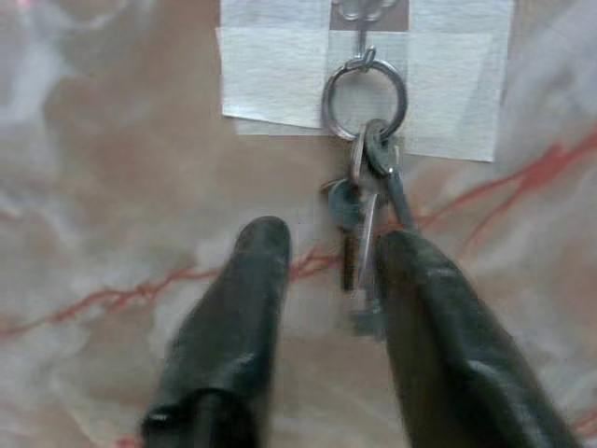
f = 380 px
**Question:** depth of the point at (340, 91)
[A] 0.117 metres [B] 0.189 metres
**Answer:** A

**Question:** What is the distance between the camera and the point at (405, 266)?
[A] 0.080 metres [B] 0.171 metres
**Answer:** A

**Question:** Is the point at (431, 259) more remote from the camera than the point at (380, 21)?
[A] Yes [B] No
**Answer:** B

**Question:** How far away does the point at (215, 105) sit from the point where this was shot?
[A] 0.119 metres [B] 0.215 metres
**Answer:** A

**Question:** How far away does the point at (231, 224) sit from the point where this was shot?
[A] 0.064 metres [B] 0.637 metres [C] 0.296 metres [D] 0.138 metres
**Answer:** D

